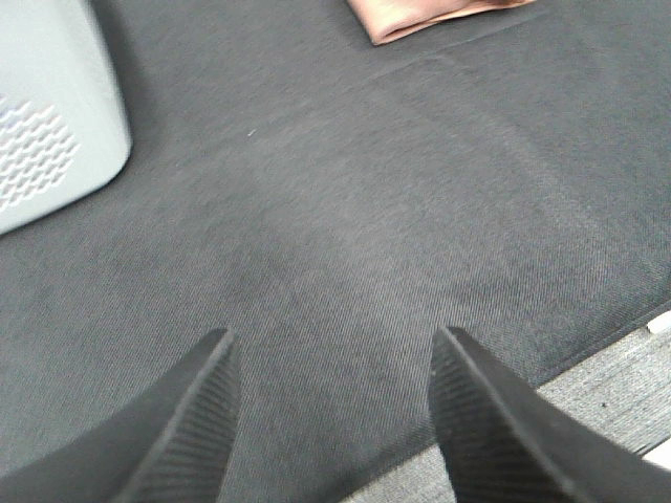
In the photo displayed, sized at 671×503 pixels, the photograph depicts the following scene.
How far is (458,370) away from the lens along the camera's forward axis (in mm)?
99

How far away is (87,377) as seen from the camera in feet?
1.122

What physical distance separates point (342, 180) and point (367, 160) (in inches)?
1.15

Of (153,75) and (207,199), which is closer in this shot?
(207,199)

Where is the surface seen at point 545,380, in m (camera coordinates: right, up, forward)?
(0.136, -0.098, 0.335)

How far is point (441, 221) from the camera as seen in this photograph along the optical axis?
1.311 feet

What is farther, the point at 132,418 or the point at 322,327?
the point at 322,327

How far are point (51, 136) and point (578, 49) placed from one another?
45.7cm

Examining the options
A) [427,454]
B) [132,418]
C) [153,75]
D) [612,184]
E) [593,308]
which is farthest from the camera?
[153,75]

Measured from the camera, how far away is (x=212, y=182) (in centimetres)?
42.3

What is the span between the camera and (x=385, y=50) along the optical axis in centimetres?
50.1

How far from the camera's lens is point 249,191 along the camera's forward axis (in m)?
0.418

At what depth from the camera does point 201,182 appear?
42.3 cm

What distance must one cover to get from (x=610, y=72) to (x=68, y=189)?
47.5cm

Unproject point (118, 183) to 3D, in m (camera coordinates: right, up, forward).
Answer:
(-0.175, 0.036, 0.424)

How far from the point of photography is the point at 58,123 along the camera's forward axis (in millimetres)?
348

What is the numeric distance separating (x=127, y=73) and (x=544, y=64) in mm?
390

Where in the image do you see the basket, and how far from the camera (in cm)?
(51, 116), 34.1 cm

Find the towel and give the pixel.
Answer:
[431, 16]
